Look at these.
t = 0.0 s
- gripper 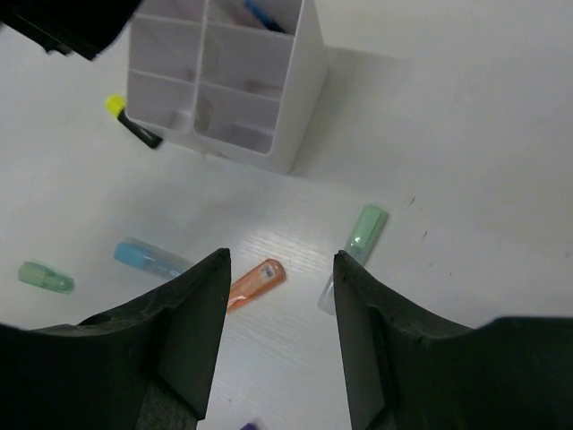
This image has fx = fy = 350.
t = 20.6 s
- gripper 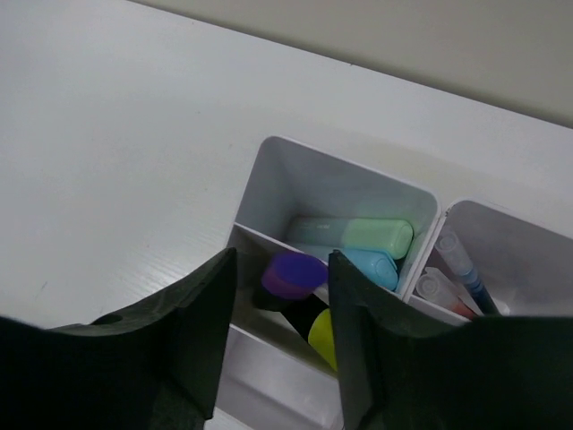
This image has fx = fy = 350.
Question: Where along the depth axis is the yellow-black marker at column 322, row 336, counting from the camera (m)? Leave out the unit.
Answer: 0.210

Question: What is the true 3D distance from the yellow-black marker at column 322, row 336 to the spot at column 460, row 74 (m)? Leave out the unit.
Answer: 0.255

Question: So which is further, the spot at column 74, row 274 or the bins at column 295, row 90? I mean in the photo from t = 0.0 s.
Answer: spot at column 74, row 274

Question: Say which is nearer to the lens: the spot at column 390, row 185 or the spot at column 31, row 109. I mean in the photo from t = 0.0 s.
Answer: spot at column 390, row 185

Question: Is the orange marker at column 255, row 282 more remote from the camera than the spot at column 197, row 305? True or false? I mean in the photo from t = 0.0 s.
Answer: true

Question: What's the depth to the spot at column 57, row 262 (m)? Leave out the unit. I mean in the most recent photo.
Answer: 0.318

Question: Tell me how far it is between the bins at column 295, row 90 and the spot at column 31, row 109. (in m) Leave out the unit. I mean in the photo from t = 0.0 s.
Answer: 0.463

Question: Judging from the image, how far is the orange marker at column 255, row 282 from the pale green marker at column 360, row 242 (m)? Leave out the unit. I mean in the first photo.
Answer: 0.119

